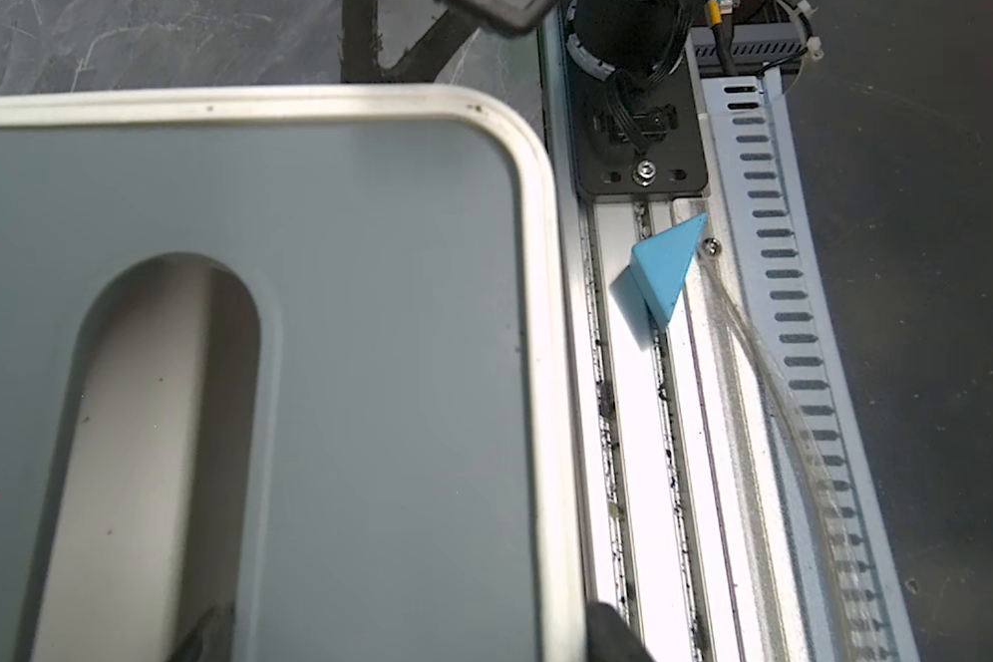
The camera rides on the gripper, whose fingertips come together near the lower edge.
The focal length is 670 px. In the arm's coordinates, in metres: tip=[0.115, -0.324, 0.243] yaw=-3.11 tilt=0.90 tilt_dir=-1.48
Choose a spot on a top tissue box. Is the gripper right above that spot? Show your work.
Top tissue box: at (386, 315)
Where the gripper would land: (413, 640)
Error right in the image ≈ -0.003 m
Error up in the image ≈ 0.043 m
Image right, in the arm's axes = (cos(yaw), sin(yaw)) = (cos(-3.11), sin(-3.11)) = (-1.000, -0.032)
Image up, in the arm's axes = (-sin(yaw), cos(yaw)) = (0.032, -1.000)
Move = error right × image right + error up × image up = -0.003 × (-1.000, -0.032) + 0.043 × (0.032, -1.000) = (0.004, -0.043) m
Target = tip + move = (0.115, -0.324) + (0.004, -0.043) = (0.119, -0.367) m
Distance to move = √(0.004² + (-0.043)²) = 0.043 m
Lined up (within 0.02 m)? 0.043 ≥ 0.02, so no
